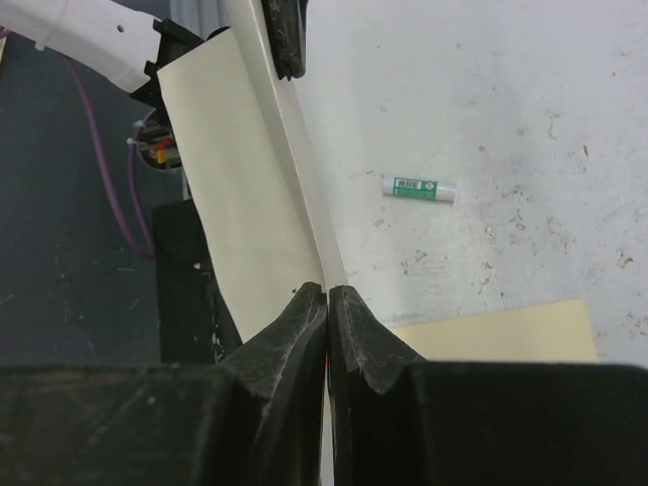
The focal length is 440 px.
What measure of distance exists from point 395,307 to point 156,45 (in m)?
0.363

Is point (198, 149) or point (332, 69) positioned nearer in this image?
point (198, 149)

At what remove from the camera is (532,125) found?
0.490m

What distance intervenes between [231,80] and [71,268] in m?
0.494

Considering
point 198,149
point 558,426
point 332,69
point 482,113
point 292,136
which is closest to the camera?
point 558,426

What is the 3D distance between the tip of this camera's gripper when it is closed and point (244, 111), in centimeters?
9.4

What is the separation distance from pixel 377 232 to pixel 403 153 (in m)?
0.100

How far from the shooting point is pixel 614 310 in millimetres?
433

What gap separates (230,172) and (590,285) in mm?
405

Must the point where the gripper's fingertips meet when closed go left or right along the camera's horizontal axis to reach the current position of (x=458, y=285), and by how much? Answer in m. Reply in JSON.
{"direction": "right", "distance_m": 0.144}

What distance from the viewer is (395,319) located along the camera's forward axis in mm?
478

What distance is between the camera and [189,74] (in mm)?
203

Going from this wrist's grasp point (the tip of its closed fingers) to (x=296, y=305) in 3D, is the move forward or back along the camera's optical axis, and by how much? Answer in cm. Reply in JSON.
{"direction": "back", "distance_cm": 3.0}

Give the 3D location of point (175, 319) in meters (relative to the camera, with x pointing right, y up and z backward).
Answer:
(-0.177, -0.092, -0.531)

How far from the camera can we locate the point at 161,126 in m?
0.573

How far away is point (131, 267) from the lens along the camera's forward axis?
1.836 feet

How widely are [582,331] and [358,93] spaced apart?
368mm

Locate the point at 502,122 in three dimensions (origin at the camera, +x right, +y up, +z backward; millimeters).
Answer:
(206, 139, -498)

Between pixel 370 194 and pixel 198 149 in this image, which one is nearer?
pixel 198 149

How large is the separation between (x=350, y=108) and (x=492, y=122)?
0.169 metres

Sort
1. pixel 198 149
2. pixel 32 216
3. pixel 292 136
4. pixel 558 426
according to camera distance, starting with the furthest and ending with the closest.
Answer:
1. pixel 32 216
2. pixel 198 149
3. pixel 292 136
4. pixel 558 426

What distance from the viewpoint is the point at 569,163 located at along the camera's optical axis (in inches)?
18.60

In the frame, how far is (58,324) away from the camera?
567mm

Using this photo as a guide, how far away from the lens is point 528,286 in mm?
456

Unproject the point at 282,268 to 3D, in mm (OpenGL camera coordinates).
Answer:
(-18, -12, -197)

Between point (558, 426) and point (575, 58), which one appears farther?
point (575, 58)

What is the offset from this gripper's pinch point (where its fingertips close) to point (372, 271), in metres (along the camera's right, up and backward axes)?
(0.054, -0.014, -0.346)
